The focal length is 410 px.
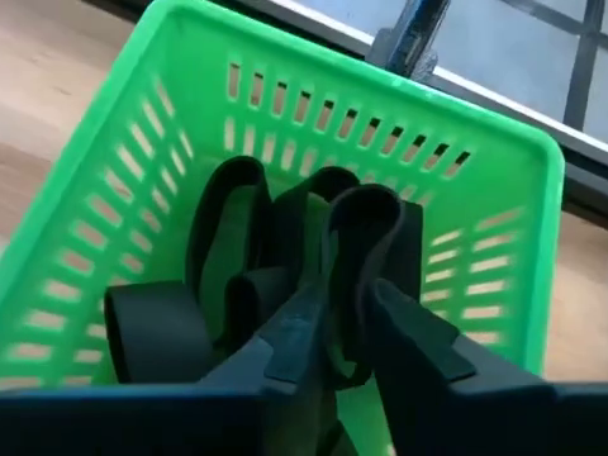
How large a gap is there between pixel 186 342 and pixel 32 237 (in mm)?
41

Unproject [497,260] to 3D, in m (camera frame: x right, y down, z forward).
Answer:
(0.053, 0.009, 0.112)

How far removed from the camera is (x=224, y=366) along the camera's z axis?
0.063 meters

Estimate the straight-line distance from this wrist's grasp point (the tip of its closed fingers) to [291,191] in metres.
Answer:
0.044

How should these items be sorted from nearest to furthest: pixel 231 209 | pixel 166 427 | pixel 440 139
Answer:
pixel 166 427 → pixel 440 139 → pixel 231 209

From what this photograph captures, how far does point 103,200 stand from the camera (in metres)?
0.099

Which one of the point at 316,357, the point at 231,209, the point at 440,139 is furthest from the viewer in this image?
the point at 231,209

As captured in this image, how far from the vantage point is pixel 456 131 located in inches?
4.40

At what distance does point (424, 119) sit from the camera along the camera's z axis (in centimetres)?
11.2

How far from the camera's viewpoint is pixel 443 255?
0.454 feet

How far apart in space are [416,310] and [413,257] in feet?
0.122

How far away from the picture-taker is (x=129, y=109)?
0.324 feet

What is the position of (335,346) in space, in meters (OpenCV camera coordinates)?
(0.008, 0.031, 0.107)

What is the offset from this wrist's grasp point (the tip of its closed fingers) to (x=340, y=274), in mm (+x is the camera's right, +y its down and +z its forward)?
(-3, -6, 6)

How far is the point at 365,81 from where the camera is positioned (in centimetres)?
10.7

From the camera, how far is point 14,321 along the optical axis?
0.268ft

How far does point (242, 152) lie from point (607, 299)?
0.508 ft

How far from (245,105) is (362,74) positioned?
38 millimetres

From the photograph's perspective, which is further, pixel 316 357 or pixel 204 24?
pixel 204 24

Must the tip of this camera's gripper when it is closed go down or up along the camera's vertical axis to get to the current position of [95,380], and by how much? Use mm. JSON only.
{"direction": "down", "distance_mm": 25}

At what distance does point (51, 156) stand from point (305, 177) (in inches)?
3.54

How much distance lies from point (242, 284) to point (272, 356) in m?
0.045

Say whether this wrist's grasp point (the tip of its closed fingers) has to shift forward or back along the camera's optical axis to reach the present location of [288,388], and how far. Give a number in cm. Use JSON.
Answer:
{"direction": "back", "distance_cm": 5.3}

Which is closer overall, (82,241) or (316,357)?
(316,357)

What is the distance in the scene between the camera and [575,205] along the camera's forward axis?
0.166 meters

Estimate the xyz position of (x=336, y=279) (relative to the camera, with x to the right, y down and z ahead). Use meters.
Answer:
(0.009, 0.014, 0.114)

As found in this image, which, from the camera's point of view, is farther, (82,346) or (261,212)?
(261,212)
